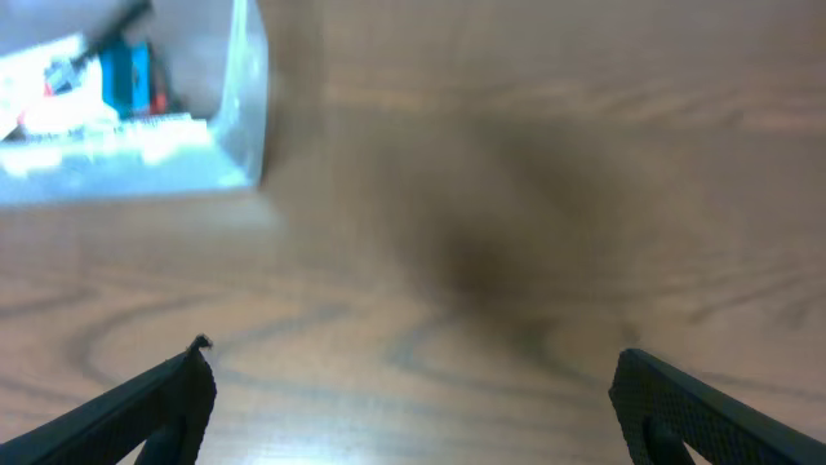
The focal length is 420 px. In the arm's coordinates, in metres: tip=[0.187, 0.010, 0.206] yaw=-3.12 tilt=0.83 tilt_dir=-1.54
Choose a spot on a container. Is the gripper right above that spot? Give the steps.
Container: at (204, 32)
Spot straight below the gripper: (410, 399)
Gap right in the picture ≈ -0.205 m
Gap up in the picture ≈ 0.330 m
Picture right, in the arm's axes = (cos(yaw), sin(yaw)) = (cos(-3.12), sin(-3.12)) = (-1.000, -0.022)
Picture up, in the arm's axes = (-sin(yaw), cos(yaw)) = (0.022, -1.000)
Move = gap right × picture right + gap up × picture up = -0.205 × (-1.000, -0.022) + 0.330 × (0.022, -1.000) = (0.212, -0.325) m
Target = tip + move = (0.187, 0.010) + (0.212, -0.325) = (0.399, -0.315) m
Distance to move = √(0.212² + (-0.325)²) = 0.388 m
Lined up (within 0.02 m)? 0.388 ≥ 0.02, so no
